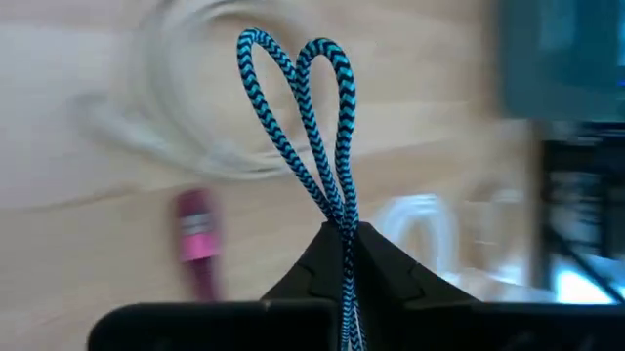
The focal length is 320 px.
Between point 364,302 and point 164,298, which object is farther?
point 164,298

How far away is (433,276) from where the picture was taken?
0.07 meters

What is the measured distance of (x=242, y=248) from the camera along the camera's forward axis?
229 mm

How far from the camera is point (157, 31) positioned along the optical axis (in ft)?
0.61

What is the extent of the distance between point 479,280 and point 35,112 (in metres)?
0.52

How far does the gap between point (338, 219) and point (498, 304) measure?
6.6 centimetres

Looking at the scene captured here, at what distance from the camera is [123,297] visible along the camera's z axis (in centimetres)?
18.4

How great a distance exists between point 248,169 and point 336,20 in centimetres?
15.1

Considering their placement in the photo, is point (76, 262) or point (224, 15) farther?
point (224, 15)

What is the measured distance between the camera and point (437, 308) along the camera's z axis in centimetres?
4.4

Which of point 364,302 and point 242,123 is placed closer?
point 364,302

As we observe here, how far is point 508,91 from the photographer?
0.45 m

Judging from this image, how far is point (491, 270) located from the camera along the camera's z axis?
0.48 m

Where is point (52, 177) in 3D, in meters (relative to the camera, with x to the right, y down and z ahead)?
(-0.136, 0.000, 0.161)

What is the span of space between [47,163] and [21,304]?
2.83 inches

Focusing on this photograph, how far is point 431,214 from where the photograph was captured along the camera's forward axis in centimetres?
36.2

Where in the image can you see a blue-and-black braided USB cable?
(308, 127)

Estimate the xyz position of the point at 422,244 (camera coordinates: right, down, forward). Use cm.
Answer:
(12.4, 7.6, 36.4)
